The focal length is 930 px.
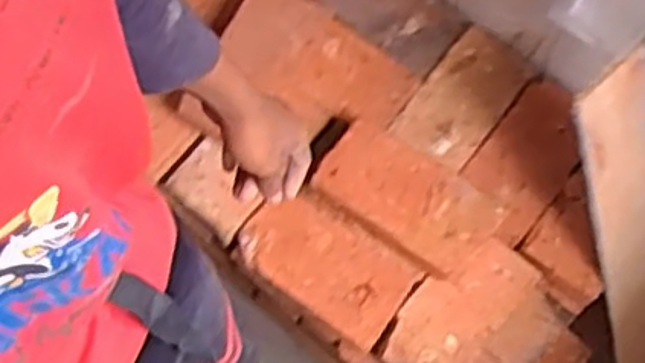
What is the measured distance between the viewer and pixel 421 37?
1144mm

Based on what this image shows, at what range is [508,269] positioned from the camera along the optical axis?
1.064 metres

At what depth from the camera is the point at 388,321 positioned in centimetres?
102.8

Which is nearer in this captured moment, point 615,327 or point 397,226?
point 397,226

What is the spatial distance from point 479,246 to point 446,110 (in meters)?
0.185

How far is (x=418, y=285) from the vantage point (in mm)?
1040

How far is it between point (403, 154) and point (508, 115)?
0.532 ft

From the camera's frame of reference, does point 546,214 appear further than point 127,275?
Yes

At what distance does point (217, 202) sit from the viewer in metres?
1.066

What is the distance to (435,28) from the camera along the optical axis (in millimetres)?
1152

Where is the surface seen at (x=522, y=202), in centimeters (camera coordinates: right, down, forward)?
(22.9, 2.4, 108.0)

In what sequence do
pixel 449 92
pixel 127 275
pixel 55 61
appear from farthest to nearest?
pixel 449 92 → pixel 127 275 → pixel 55 61

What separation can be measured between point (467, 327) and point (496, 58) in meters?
0.325

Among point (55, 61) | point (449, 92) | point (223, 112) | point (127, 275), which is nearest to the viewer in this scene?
point (55, 61)

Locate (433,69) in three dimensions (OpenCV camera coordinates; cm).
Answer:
(13.3, -13.4, 112.6)

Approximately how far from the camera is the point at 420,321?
1.033m

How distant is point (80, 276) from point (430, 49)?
77.9 centimetres

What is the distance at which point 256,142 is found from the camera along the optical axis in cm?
69.6

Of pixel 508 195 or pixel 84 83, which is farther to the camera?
pixel 508 195

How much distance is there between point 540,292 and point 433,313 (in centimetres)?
13.7

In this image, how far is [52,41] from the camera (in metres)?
0.307

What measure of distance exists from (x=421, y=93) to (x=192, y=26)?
1.843 ft

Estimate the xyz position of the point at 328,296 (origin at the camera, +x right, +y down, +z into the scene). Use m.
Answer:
(0.007, 0.128, 1.038)
